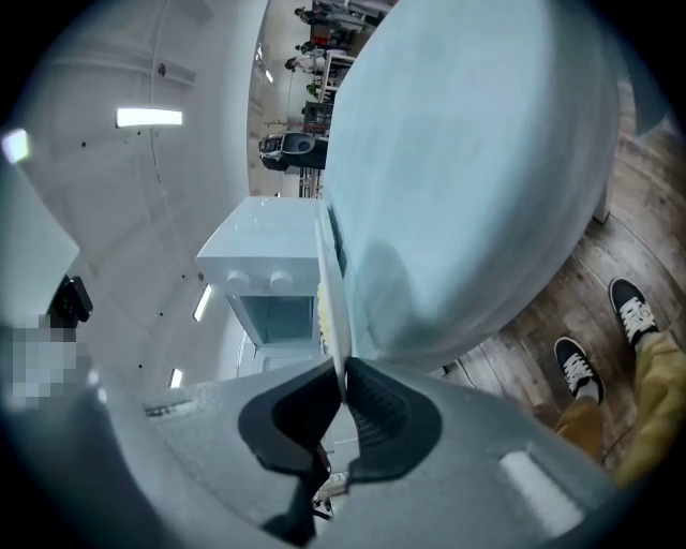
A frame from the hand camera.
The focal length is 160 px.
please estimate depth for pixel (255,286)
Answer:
10.4 inches
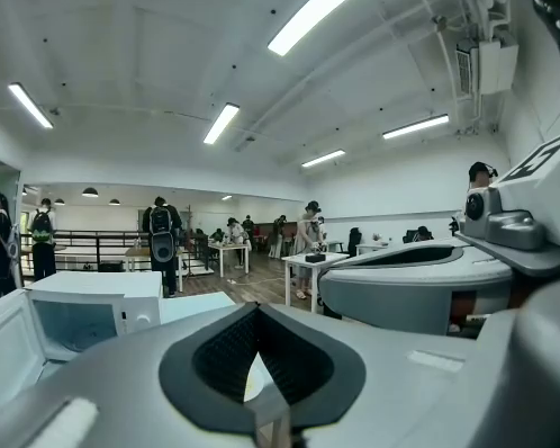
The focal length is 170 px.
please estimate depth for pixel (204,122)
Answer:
125.5 inches
